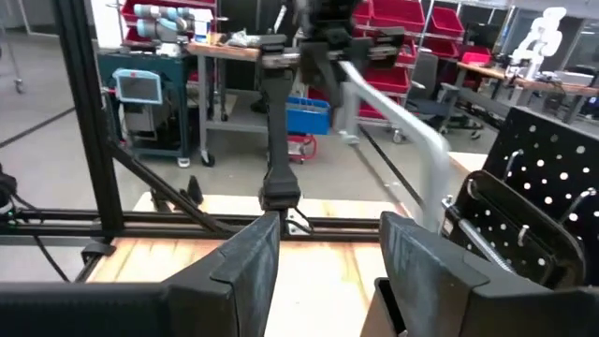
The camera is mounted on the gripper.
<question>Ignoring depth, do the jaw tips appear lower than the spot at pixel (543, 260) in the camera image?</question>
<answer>no</answer>
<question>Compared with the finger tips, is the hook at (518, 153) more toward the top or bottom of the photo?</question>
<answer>top</answer>
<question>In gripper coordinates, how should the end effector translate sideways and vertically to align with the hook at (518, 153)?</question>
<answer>215 mm right, 37 mm down</answer>
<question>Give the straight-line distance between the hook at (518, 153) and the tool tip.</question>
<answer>approximately 297 mm</answer>
